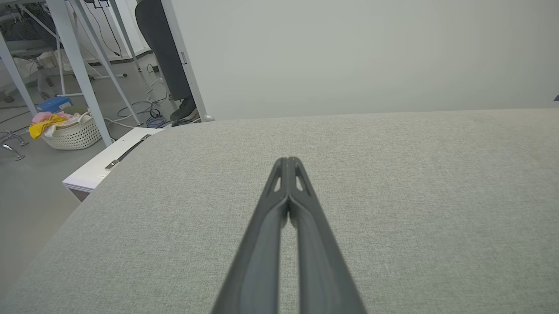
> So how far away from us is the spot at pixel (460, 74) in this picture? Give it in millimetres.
598
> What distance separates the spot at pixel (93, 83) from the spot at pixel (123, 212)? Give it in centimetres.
277.6
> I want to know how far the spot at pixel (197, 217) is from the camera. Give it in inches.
10.7
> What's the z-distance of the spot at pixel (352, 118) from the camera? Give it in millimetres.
444
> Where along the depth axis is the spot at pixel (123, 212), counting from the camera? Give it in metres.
0.295
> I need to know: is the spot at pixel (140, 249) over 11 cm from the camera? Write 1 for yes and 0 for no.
1
